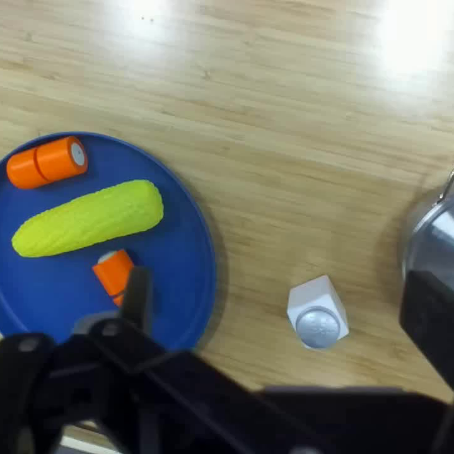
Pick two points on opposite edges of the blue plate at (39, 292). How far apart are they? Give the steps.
Real size: about 17.5 cm
Edges: (88, 314), (100, 134)
Size in the image = sqrt((100 - 88)^2 + (314 - 134)^2) = 180 px
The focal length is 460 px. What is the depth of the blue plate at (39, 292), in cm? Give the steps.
Depth = focal length * real size / size in the image = 460 * 17.5 / 180 = 44.7 cm
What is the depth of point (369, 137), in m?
0.360
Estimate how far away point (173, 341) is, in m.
0.442
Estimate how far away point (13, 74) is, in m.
0.411
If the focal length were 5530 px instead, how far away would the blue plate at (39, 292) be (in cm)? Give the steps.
Depth = focal length * real size / size in the image = 5530 * 17.5 / 180 = 537.6 cm
